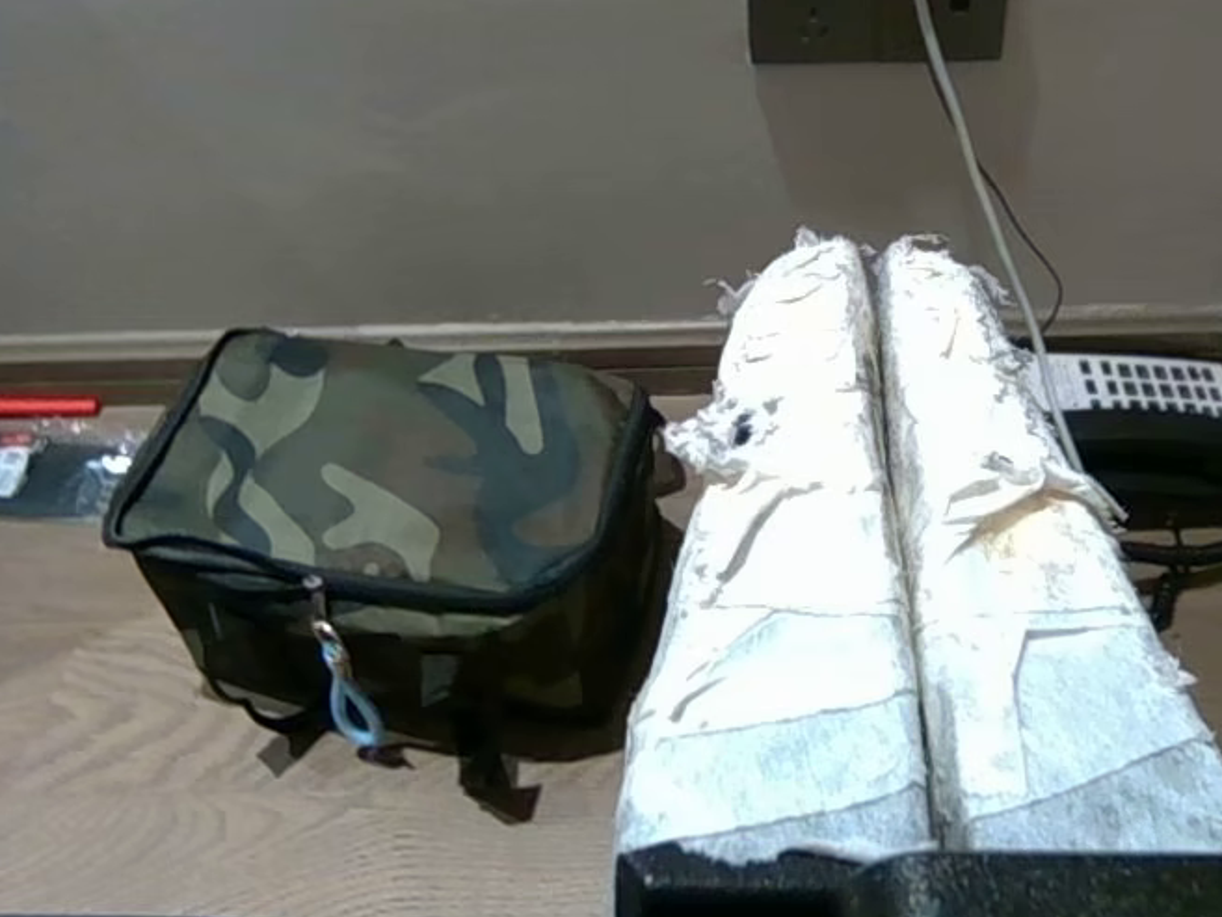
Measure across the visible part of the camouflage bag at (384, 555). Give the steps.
Real size ~ 25.6 cm
Opposite edges: (330, 722), (450, 353)
Size in pixels = sqrt((450 - 330)**2 + (722 - 353)**2) = 388 px
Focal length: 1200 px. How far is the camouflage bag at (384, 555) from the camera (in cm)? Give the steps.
Depth = focal length * real size / size in pixels = 1200 * 25.6 / 388 = 79.2 cm
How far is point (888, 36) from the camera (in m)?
0.827
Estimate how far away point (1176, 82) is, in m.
0.861
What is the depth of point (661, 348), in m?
1.029
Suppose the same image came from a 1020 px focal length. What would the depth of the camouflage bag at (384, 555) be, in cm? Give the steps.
Depth = focal length * real size / size in pixels = 1020 * 25.6 / 388 = 67.3 cm
